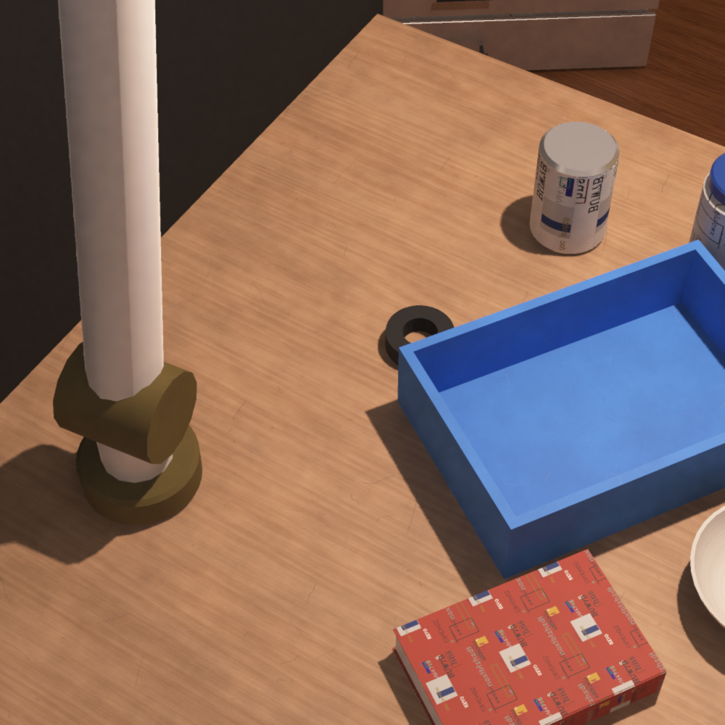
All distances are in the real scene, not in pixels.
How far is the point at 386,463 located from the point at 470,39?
5.738ft

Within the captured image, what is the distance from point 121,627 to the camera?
1151 millimetres

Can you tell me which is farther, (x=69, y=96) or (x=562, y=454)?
(x=562, y=454)

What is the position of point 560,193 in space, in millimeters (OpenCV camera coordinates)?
(183, -156, 1340)

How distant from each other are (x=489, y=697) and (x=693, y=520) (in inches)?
9.99

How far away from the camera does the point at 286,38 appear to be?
4.826ft

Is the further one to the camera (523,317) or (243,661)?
(523,317)

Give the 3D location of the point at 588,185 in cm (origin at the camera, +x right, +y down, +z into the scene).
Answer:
(20.6, -16.2, 132.6)

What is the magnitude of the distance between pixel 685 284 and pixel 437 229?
24.7 centimetres

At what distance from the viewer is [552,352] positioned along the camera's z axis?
4.336ft

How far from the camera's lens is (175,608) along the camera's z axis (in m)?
1.161

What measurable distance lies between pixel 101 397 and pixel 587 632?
415 mm

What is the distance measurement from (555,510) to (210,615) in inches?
11.26

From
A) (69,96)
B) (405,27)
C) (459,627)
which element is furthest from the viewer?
(405,27)

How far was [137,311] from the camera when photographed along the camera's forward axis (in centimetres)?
106.3

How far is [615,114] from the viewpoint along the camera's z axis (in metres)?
1.528

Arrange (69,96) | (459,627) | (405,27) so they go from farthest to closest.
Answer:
(405,27), (459,627), (69,96)

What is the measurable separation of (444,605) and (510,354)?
25.2 centimetres

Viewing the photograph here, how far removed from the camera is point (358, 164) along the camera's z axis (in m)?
1.482

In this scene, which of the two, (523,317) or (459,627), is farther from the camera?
(523,317)

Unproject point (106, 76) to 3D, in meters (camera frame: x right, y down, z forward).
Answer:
(-0.163, -0.183, 0.928)

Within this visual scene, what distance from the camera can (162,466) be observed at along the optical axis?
1.196 m

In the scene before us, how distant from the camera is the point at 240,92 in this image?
4.708 feet
